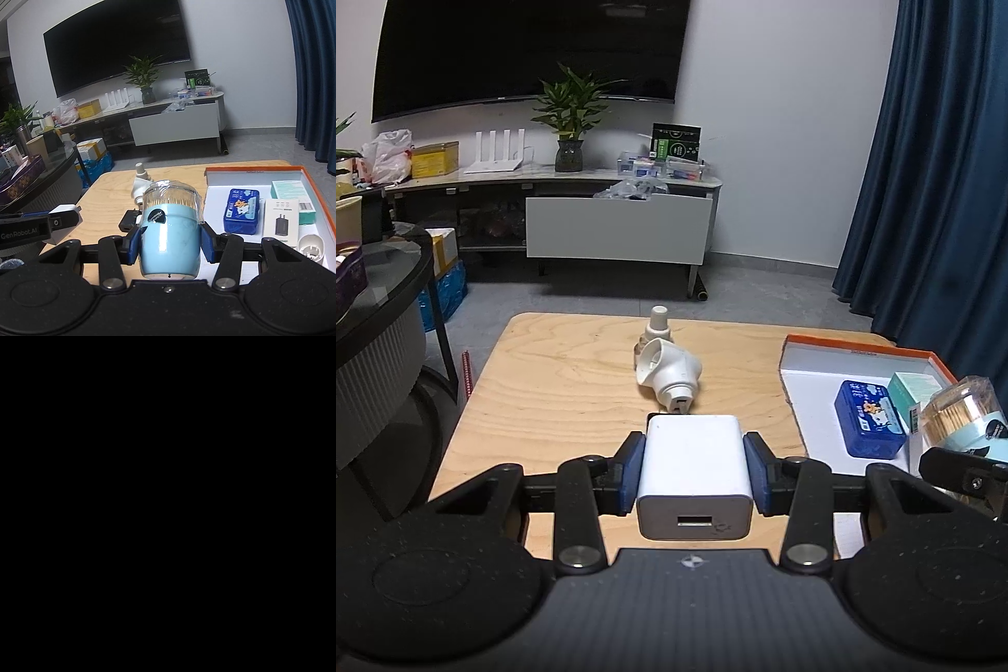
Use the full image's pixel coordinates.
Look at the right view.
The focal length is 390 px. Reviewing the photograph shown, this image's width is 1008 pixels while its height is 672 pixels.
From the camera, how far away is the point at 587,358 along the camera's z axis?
0.45 metres

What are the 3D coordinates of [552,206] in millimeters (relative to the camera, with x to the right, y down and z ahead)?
(-379, -408, 1138)

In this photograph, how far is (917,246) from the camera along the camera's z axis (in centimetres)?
120.9

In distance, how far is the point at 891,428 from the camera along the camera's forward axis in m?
0.33

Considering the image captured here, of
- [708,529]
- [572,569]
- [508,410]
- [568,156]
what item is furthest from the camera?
[568,156]

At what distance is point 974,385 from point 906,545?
5.64 inches

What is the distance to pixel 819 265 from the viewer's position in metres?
1.84

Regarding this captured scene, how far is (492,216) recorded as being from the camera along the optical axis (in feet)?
4.24

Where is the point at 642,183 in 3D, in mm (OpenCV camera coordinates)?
(-101, -508, 1217)

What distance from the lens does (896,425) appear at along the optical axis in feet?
1.11

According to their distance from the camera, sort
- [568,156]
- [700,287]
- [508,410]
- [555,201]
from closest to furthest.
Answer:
[508,410], [555,201], [568,156], [700,287]

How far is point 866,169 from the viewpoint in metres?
1.44

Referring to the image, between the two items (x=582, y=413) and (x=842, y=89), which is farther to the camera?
(x=842, y=89)

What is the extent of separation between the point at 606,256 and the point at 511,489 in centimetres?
122.5

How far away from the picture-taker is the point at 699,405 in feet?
1.30

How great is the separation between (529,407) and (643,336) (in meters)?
0.14

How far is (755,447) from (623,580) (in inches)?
3.17

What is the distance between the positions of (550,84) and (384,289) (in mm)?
1209

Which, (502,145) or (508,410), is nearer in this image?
(508,410)

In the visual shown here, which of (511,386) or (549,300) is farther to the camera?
(549,300)

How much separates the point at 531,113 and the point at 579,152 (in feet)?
1.09

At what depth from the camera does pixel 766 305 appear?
1.53 meters

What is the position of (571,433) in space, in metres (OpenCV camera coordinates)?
(-0.094, 0.089, 0.342)
